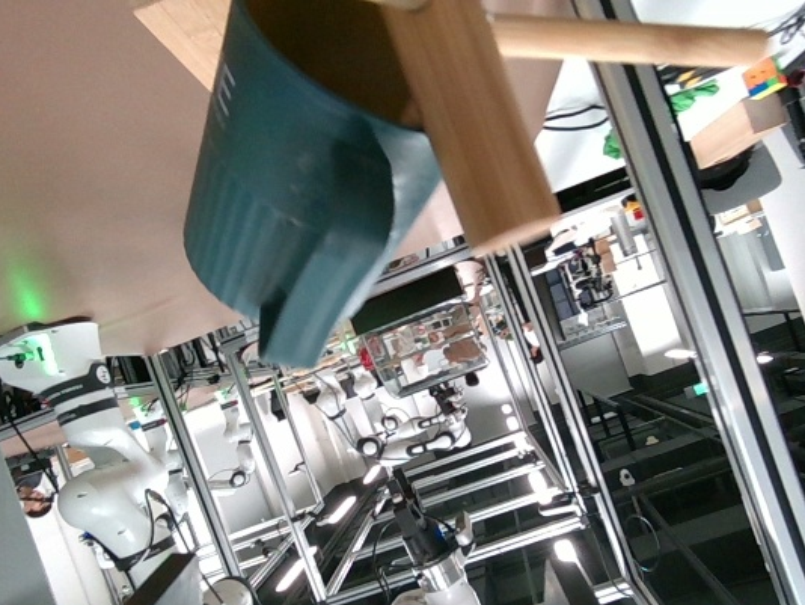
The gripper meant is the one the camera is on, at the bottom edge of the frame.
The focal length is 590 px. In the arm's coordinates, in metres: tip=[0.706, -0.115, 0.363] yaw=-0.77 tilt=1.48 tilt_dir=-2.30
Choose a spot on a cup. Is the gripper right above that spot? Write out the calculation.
Cup: pixel (302, 181)
Going straight down, the gripper lands at: (225, 208)
Gap right in the picture: about 0.024 m
Gap up in the picture: about 0.012 m
Picture right, in the arm's axes = (cos(yaw), sin(yaw)) = (cos(-0.77), sin(-0.77)) = (0.718, -0.696)
Picture up, in the arm's axes = (-sin(yaw), cos(yaw)) = (0.696, 0.718)
Move = gap right * picture right + gap up * picture up = 0.024 * (0.718, -0.696) + 0.012 * (0.696, 0.718) = (0.026, -0.008) m
Goal = tip + move = (0.706, -0.115) + (0.026, -0.008) = (0.732, -0.123) m
Length of the move = sqrt(0.026^2 + (-0.008)^2) = 0.027 m
Lined up (within 0.02 m)? 0.027 >= 0.02, so no
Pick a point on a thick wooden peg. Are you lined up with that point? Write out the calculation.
Thick wooden peg: pixel (469, 128)
Going straight down, the gripper lands at: (225, 208)
Gap right in the picture: about 0.066 m
Gap up in the picture: about 0.029 m
Picture right, in the arm's axes = (cos(yaw), sin(yaw)) = (cos(-0.77), sin(-0.77)) = (0.718, -0.696)
Picture up, in the arm's axes = (-sin(yaw), cos(yaw)) = (0.696, 0.718)
Move = gap right * picture right + gap up * picture up = 0.066 * (0.718, -0.696) + 0.029 * (0.696, 0.718) = (0.068, -0.025) m
Goal = tip + move = (0.706, -0.115) + (0.068, -0.025) = (0.774, -0.140) m
Length of the move = sqrt(0.068^2 + (-0.025)^2) = 0.072 m
Lined up (within 0.02 m)? 0.072 >= 0.02, so no
